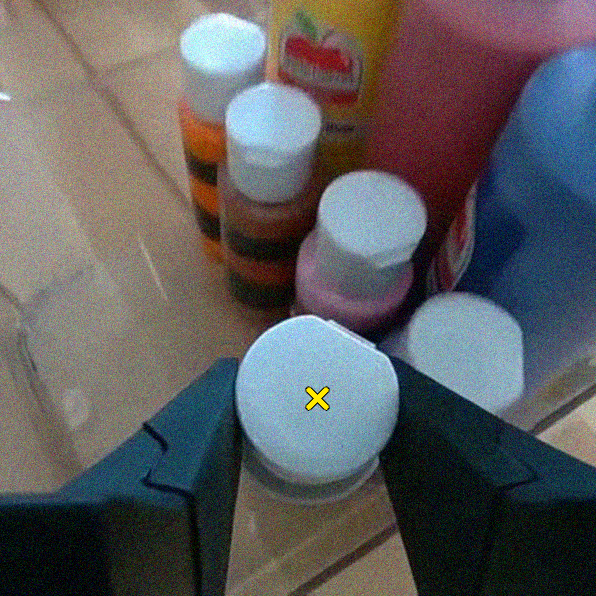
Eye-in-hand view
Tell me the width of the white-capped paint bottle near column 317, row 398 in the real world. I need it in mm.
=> 26 mm
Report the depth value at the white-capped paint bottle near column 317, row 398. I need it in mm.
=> 85 mm
